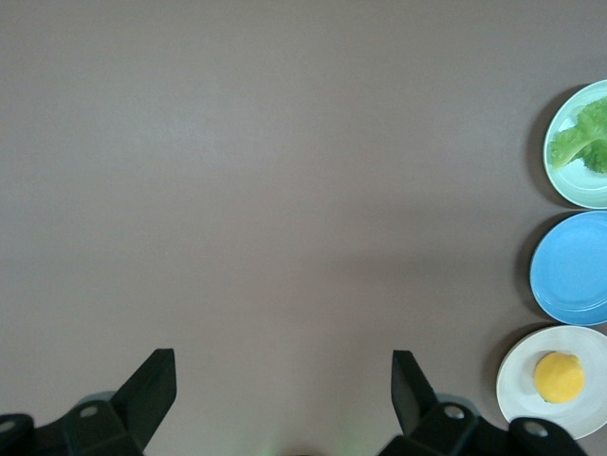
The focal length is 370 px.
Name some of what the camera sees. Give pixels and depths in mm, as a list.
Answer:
- lemon (558, 375): 633 mm

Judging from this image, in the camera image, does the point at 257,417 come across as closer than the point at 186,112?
No

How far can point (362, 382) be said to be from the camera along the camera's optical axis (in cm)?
67.7

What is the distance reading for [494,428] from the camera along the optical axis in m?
0.105

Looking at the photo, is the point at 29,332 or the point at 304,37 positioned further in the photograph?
the point at 29,332

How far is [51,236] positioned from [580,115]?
90.2 cm

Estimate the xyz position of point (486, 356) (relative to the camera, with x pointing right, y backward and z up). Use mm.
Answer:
(327, -665, -227)

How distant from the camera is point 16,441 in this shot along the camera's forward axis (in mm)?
94

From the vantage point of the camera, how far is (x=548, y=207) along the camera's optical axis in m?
0.615

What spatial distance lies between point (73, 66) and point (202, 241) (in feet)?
1.134

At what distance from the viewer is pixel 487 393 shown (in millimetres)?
679

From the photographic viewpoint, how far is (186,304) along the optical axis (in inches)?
25.74

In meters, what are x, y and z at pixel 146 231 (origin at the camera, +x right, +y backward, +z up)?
(-0.276, -0.631, 0.001)

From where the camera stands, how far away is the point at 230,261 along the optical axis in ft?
2.094

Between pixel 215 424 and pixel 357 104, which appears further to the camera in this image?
pixel 215 424

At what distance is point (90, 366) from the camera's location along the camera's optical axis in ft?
2.226

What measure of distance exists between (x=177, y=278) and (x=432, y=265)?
446 millimetres

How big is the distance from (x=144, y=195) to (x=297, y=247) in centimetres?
27.3
